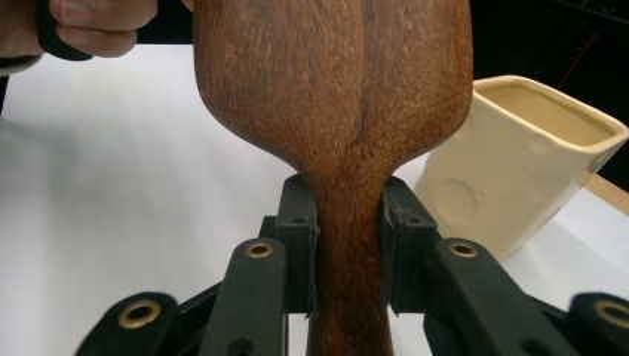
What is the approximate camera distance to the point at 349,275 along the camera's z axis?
0.082 meters

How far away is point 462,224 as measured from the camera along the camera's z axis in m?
0.220

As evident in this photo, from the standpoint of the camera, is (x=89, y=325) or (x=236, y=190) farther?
(x=236, y=190)

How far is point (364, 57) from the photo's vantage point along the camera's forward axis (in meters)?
0.077

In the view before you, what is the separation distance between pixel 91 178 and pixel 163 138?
6.8 centimetres

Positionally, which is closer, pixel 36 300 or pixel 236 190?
pixel 36 300

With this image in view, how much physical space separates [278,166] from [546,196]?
0.638 feet

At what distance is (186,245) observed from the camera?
0.690 feet

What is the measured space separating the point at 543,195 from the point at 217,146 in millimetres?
248

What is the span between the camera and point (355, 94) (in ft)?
0.257

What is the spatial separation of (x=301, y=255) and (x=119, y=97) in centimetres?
33.3

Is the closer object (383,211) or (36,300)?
(383,211)

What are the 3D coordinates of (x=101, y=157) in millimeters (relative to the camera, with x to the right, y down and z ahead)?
(-170, -17, 256)

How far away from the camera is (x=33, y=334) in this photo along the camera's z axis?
0.158 meters

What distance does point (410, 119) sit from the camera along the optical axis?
0.081m

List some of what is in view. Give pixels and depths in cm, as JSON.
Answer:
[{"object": "handle", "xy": [349, 245], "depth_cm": 8.3}]

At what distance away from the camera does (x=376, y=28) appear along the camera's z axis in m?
0.077

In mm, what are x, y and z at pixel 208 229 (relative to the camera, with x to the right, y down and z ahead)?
(-72, 35, 222)
